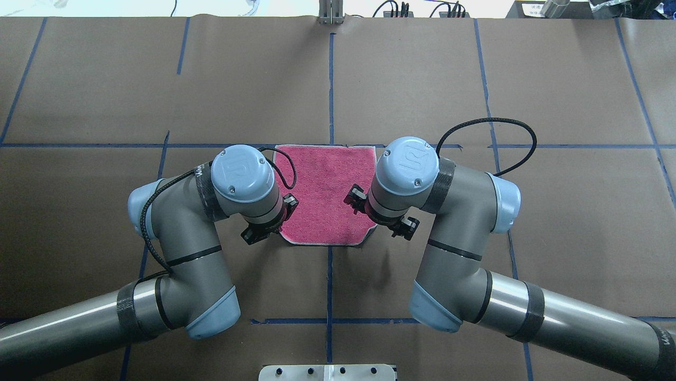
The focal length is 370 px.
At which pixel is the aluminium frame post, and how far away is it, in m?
(330, 11), 0.991 m
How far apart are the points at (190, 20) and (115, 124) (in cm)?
35.8
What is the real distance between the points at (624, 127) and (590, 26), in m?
0.317
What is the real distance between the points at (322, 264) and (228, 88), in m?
0.513
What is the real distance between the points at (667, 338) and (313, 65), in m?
0.873
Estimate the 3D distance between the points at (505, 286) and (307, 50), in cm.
78.1
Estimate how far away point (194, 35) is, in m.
1.005
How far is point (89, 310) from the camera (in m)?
0.469
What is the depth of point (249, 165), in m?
0.483
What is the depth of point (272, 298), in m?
0.771
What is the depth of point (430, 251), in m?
0.505
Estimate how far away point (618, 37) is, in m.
1.025
